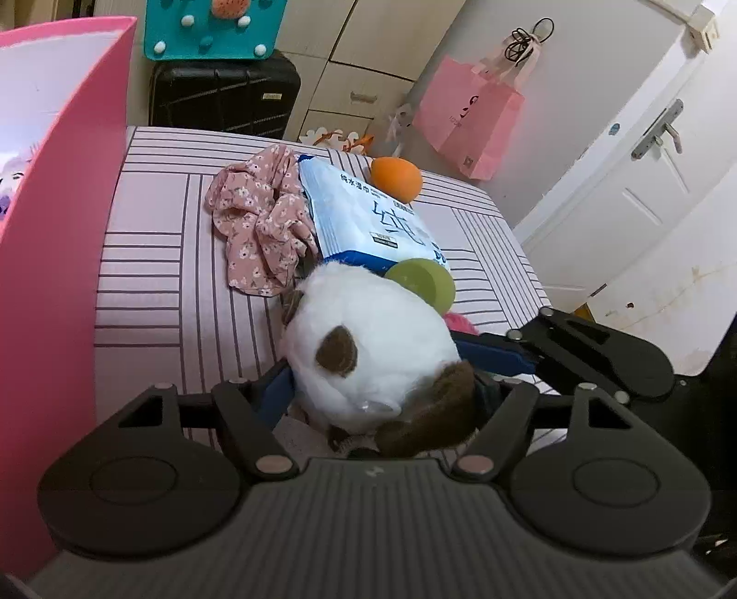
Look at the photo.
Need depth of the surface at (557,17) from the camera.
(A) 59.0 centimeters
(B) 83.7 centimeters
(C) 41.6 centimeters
A
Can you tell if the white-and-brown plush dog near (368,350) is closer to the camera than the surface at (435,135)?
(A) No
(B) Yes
B
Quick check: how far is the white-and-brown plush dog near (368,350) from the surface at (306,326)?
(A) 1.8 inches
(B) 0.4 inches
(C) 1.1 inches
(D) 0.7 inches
C
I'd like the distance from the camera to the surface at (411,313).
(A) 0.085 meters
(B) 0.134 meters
B
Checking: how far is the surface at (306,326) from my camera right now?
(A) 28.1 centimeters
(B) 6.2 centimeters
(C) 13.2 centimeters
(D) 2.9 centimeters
C
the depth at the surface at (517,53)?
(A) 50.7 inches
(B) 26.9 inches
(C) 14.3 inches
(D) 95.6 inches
B
